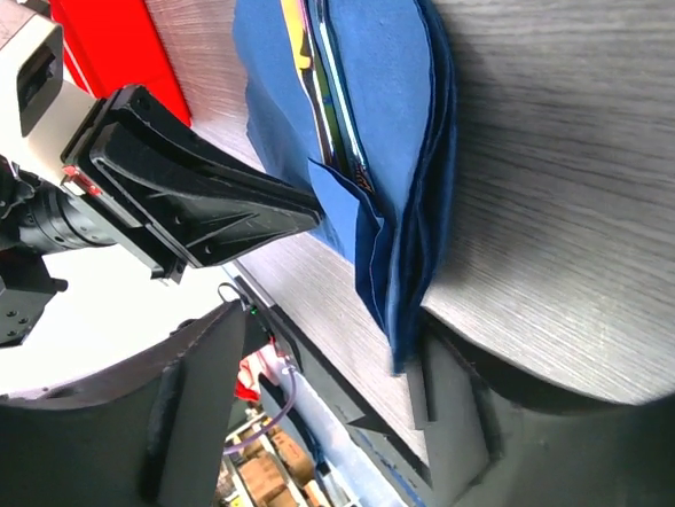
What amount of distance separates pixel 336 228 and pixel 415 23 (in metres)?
0.124

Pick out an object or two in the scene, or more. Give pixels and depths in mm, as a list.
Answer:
- utensils [324, 87]: 194 mm

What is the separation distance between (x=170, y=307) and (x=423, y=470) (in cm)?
67.6

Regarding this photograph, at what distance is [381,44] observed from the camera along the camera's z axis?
0.492 ft

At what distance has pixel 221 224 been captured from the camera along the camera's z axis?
26.1 cm

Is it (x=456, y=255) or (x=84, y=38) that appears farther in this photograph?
(x=84, y=38)

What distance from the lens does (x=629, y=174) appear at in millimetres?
105

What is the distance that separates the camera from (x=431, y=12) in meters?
0.129

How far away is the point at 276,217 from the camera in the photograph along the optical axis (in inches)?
10.20

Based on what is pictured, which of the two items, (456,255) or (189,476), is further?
(456,255)

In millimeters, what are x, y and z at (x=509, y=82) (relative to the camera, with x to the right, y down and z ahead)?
(46, -46, 121)

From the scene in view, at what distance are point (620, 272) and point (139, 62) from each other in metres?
0.427

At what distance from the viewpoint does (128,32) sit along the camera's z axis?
395 mm

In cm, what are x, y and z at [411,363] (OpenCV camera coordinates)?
(2.2, 3.2, 13.2)

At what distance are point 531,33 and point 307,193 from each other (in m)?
0.172

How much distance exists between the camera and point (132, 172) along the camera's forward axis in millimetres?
218

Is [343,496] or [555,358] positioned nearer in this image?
[555,358]

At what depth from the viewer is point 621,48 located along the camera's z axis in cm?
9.4
